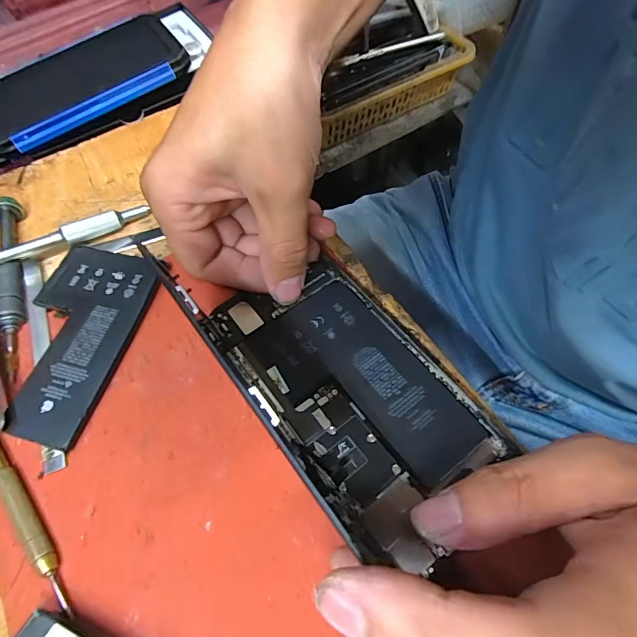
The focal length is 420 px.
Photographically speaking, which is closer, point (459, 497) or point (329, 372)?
point (459, 497)

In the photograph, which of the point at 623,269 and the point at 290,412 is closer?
the point at 290,412

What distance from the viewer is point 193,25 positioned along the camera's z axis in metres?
0.366

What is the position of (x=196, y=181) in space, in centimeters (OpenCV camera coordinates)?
(-5.4, -6.0, 18.4)

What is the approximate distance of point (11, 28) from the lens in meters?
0.416

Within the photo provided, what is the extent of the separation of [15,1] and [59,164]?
0.311 metres

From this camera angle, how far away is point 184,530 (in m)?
0.179

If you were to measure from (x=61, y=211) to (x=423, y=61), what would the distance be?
1.497 feet

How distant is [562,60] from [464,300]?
20.5cm

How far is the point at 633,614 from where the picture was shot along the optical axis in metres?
0.093

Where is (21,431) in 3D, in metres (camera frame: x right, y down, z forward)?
(-0.136, 0.052, 0.192)

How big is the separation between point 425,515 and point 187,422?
11.5cm

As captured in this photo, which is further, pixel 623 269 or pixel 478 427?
pixel 623 269

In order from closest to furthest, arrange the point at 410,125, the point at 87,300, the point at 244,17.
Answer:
the point at 244,17 → the point at 87,300 → the point at 410,125

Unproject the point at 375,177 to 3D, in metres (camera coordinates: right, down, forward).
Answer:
(0.121, -0.297, 0.883)

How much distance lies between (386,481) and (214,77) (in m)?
0.184

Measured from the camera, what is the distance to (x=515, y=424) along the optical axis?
37.8cm

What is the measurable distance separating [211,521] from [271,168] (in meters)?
0.152

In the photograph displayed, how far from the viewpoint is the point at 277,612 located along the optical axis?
16.3cm

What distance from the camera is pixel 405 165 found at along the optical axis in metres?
0.884

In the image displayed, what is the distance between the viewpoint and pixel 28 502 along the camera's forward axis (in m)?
0.179

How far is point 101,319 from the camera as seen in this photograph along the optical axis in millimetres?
220

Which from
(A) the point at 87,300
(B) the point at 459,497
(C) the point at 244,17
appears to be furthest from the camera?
(A) the point at 87,300
